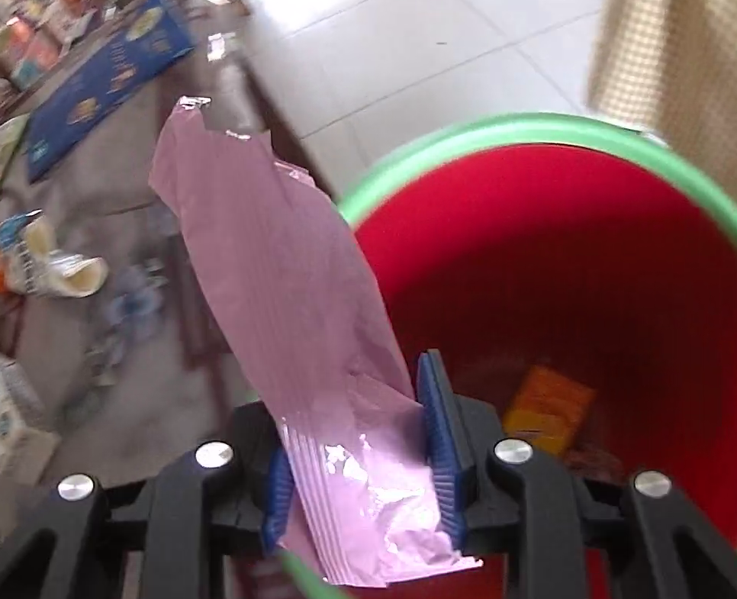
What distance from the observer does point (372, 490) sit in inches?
3.98

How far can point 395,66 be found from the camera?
4.491 feet

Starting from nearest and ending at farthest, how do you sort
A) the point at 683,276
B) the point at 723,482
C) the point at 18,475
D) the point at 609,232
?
1. the point at 723,482
2. the point at 683,276
3. the point at 609,232
4. the point at 18,475

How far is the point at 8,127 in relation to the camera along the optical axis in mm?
514

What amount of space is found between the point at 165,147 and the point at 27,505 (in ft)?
1.156

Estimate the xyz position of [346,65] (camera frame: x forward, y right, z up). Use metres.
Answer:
(1.443, -0.073, 0.786)

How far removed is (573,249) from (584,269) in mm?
20

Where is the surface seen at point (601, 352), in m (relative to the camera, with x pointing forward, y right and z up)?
(0.316, 0.171, -0.042)

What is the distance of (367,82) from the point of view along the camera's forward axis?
137.7cm

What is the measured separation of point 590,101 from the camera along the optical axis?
437 millimetres

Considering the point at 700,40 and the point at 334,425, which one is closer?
the point at 334,425

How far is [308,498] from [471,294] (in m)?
0.236

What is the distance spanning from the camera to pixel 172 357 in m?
0.278

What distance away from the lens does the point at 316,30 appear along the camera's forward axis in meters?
1.585

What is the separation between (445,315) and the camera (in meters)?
0.320

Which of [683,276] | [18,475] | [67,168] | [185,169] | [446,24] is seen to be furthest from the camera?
[446,24]

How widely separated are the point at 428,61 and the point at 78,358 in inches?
53.70

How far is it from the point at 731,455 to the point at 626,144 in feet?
0.533

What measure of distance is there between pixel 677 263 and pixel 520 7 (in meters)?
1.530

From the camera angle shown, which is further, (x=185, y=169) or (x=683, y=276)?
(x=683, y=276)

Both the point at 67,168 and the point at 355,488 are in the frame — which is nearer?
the point at 355,488

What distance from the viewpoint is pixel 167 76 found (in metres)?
0.414

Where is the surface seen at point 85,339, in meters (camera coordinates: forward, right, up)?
(0.311, -0.214, -0.036)
